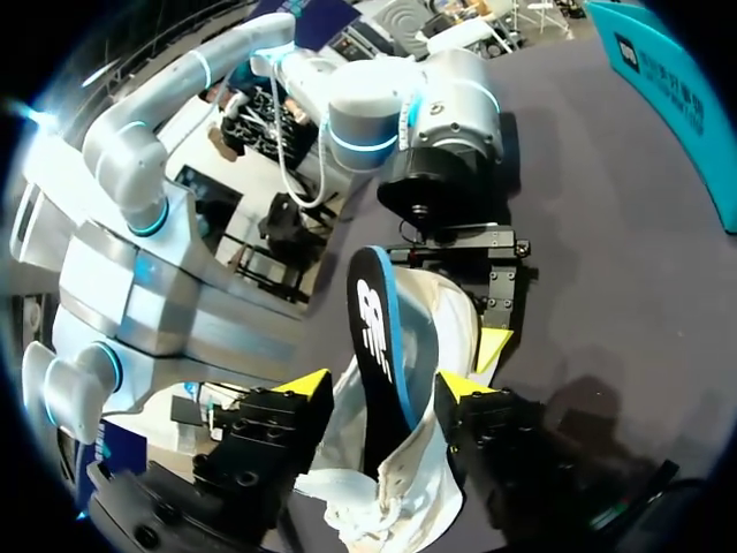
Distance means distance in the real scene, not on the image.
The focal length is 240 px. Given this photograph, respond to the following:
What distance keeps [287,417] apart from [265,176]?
3.14 m

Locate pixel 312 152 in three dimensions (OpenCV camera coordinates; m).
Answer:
(-0.471, -0.858, 1.379)

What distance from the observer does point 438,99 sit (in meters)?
0.19

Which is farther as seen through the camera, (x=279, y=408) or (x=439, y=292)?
(x=439, y=292)

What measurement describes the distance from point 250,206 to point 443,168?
9.630ft

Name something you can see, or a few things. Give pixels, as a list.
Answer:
- insole [380,334]

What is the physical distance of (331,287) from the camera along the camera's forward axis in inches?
16.58

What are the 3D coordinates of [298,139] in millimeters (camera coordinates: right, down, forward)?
(-542, -908, 1274)

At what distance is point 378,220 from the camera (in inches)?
15.72

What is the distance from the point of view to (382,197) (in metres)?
0.16

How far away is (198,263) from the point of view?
0.51 m

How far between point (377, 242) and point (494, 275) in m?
0.24

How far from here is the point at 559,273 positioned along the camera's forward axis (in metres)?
0.17

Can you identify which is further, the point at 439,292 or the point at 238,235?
the point at 238,235

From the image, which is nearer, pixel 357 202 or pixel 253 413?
pixel 253 413

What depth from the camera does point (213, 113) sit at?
1.86 metres

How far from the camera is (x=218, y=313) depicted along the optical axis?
56.1 centimetres

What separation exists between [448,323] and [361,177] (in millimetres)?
473
